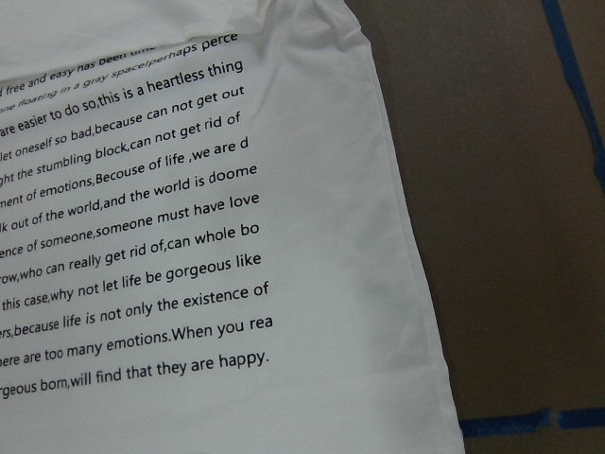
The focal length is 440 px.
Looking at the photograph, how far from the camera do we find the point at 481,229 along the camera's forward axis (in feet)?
0.92

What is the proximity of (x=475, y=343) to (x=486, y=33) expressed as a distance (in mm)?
210

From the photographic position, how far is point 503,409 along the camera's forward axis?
25.6cm

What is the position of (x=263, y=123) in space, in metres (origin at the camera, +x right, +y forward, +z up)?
(-0.031, 0.333, 0.078)

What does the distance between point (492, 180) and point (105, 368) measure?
305 mm

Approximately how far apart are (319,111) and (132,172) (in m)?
0.16

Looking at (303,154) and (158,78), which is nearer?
(303,154)

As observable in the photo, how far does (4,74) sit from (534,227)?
47.1cm

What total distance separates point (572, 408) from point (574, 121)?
17.4 cm

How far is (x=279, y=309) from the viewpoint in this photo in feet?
0.99

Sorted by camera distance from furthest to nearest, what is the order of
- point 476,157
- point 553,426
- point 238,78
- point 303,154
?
point 238,78
point 303,154
point 476,157
point 553,426

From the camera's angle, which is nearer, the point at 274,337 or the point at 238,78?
the point at 274,337

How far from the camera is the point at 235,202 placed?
12.81 inches

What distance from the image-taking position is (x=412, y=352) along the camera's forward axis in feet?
0.90

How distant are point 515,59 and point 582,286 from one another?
15.5cm

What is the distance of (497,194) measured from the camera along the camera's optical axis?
281 millimetres

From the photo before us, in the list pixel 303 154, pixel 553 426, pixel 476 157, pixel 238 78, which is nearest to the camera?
pixel 553 426

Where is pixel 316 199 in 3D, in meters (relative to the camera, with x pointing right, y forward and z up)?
(0.009, 0.310, 0.019)

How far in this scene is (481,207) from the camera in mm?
282

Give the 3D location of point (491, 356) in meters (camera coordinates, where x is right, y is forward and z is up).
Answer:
(0.113, 0.263, -0.079)

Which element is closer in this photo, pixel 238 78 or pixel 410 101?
pixel 410 101

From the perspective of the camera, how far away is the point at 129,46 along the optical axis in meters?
0.38

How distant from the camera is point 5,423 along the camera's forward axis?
0.34 meters
